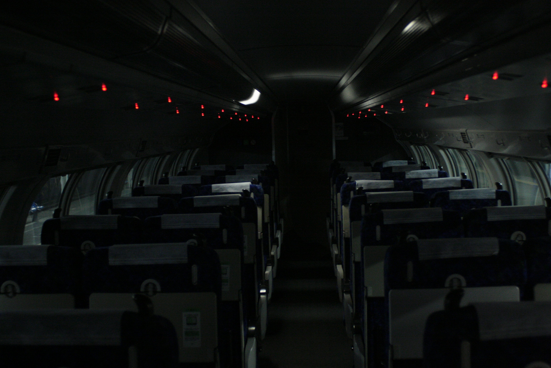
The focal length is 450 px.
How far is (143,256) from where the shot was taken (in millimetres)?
2701

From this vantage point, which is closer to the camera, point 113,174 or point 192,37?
point 192,37

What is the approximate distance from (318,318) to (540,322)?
4.93 m

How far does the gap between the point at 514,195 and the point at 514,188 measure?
0.13 metres

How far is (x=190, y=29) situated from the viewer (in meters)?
3.63

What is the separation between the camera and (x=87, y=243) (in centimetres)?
384

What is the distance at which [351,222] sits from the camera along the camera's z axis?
4835mm

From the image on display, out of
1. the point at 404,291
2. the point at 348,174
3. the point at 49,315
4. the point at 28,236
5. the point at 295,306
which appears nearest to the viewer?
the point at 49,315

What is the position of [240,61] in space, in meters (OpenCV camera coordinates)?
(-0.48, -1.69, 6.18)

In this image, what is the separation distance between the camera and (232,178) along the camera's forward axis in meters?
7.93

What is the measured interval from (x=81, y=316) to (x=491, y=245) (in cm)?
225

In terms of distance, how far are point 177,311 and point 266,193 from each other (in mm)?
4980

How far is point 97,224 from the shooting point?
12.6 feet

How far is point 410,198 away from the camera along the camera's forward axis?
4.99 metres

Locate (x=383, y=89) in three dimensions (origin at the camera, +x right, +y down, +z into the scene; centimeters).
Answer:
(147, -128, 606)

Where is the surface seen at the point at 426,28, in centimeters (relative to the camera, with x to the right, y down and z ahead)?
(103, -106, 304)

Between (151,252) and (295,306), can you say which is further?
(295,306)

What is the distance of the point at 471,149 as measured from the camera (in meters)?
7.33

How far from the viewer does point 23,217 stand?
510 centimetres

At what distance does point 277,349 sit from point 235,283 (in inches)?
81.9

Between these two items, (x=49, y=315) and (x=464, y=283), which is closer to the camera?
(x=49, y=315)

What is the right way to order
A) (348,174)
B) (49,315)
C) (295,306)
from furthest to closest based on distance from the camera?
(348,174) → (295,306) → (49,315)

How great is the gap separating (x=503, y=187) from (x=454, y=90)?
472 centimetres
